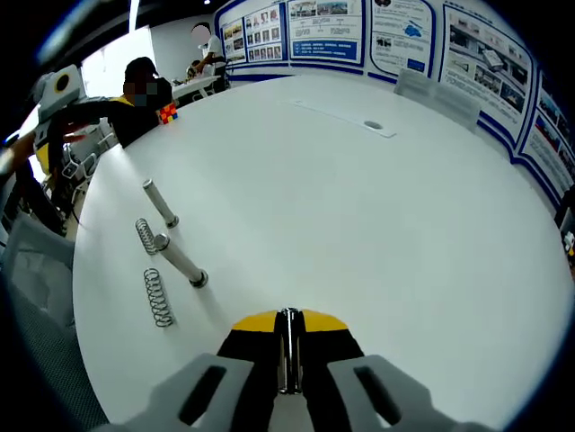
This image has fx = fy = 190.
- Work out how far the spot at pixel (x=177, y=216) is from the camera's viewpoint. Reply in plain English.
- In this image, the depth of the spot at pixel (x=177, y=216) is roughly 18.2 cm.
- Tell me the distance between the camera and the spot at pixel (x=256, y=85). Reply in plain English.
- The distance between the lens and the spot at pixel (x=256, y=85) is 65.0 cm.
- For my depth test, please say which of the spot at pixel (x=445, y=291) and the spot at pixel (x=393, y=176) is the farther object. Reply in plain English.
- In this photo, of the spot at pixel (x=445, y=291) and the spot at pixel (x=393, y=176), the more distant one is the spot at pixel (x=393, y=176).
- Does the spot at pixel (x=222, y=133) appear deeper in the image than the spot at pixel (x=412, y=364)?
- yes
